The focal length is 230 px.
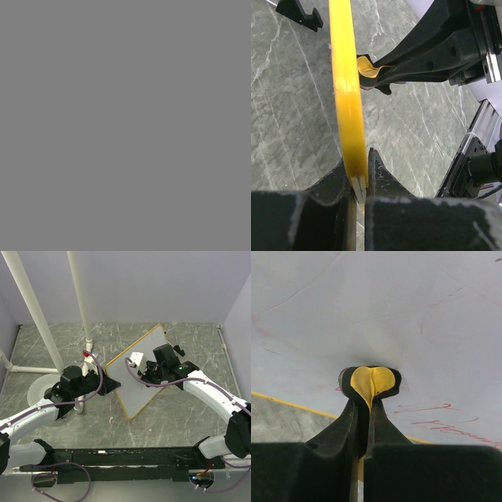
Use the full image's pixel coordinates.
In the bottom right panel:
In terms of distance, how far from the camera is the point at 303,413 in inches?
10.73

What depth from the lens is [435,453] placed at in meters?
0.033

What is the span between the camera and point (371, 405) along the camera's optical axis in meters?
0.125

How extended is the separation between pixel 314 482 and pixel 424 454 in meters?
0.021

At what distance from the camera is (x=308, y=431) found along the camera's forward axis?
0.277m

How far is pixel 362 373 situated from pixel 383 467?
0.320 feet

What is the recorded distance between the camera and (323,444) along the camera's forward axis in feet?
0.246

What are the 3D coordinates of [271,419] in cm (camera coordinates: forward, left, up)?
(26.5, 12.4, -5.0)

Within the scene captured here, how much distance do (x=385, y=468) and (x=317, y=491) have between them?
19 mm

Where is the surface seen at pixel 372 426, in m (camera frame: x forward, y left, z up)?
(0.096, 0.002, -0.021)

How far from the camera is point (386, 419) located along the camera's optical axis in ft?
0.342

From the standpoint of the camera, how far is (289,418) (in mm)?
269

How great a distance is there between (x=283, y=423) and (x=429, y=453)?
0.268 metres

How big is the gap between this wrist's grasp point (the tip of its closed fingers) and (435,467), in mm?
119

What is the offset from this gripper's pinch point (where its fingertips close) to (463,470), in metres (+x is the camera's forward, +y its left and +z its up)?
(-0.118, -0.018, 0.005)

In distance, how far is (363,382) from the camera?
0.126 meters

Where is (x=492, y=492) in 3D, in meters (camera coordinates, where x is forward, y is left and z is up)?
(0.029, -0.015, -0.015)

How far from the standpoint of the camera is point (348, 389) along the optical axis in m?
0.124
